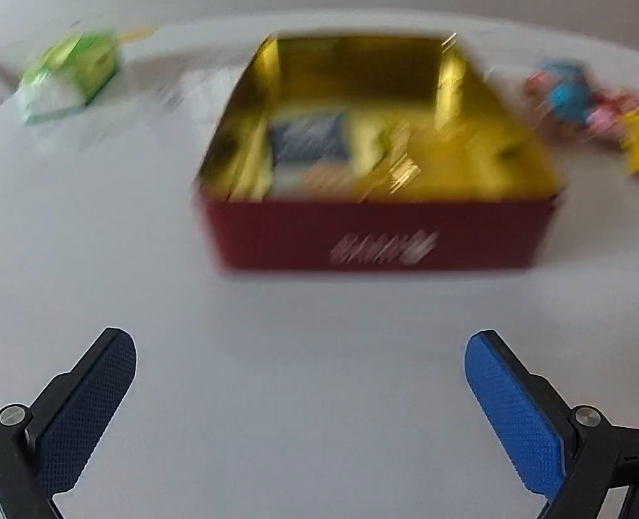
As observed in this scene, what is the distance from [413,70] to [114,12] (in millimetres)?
1159

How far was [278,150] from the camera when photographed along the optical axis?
0.235m

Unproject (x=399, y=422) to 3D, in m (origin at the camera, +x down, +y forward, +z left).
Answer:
(0.066, 0.146, -0.033)

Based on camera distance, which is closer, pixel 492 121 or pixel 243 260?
pixel 243 260

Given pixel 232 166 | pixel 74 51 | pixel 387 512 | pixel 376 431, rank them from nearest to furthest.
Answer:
pixel 387 512, pixel 376 431, pixel 232 166, pixel 74 51

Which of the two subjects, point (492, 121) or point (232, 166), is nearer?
point (232, 166)

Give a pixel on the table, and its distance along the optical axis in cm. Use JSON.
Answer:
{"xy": [43, 295], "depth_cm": 19.0}

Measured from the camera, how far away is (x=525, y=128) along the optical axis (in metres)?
0.191

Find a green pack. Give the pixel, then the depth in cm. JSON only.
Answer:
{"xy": [68, 77], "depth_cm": 32.9}

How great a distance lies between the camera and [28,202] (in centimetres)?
24.9

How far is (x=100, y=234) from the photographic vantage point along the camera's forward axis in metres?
0.222

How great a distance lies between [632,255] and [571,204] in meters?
0.057

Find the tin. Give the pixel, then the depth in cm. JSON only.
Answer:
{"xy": [379, 238], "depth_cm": 17.4}

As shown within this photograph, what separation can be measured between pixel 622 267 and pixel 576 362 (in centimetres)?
8.1

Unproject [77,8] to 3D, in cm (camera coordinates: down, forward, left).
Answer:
(-82.6, 92.1, 81.7)

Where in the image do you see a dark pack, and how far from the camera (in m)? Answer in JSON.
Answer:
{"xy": [310, 137], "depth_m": 0.243}

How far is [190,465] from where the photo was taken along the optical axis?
13.5 centimetres

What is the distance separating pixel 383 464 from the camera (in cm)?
13.5

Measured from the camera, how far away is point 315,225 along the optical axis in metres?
0.170

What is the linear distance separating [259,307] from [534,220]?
0.137 m

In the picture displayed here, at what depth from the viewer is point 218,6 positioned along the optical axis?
97.4 centimetres
